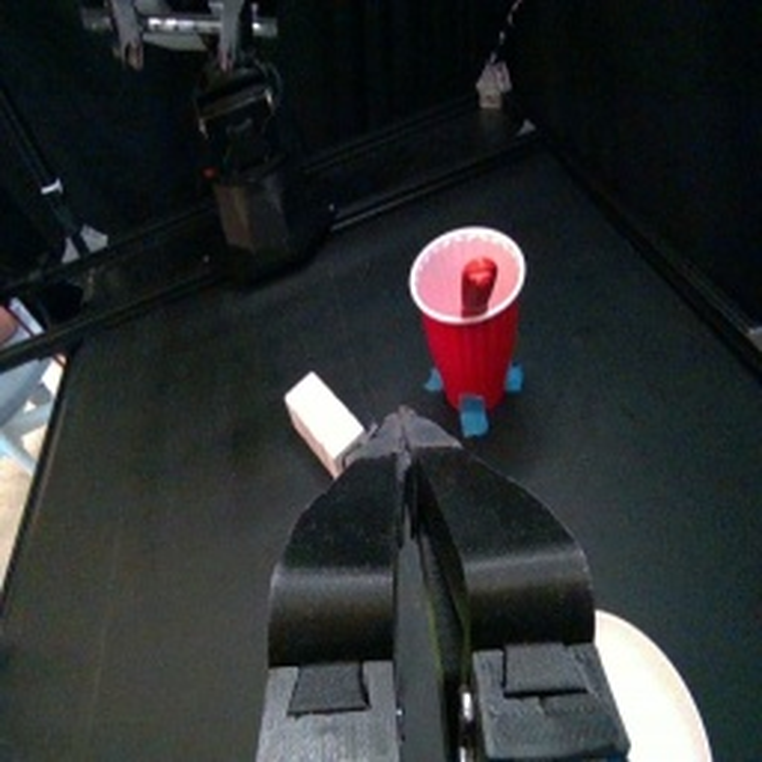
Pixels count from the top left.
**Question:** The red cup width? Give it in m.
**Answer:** 0.081

